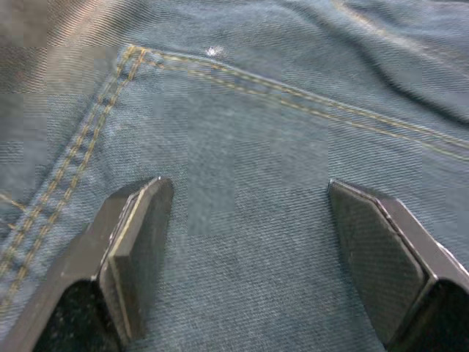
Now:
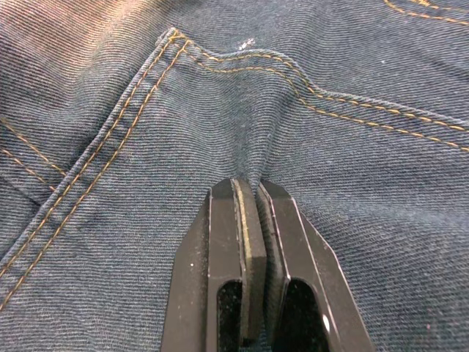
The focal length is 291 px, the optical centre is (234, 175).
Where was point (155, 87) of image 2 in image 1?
moved
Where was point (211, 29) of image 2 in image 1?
out of view
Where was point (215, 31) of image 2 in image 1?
out of view
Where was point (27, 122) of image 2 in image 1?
out of view
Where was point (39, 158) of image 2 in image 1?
out of view
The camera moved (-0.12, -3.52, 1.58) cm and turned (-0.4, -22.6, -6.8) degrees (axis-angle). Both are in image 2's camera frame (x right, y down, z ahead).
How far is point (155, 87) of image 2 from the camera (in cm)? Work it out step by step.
In image 1: it moved, so can't triangulate
Estimated depth ≈ 11.2 cm
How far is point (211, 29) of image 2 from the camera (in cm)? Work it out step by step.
In image 1: out of view, so can't triangulate
Estimated depth ≈ 12.7 cm
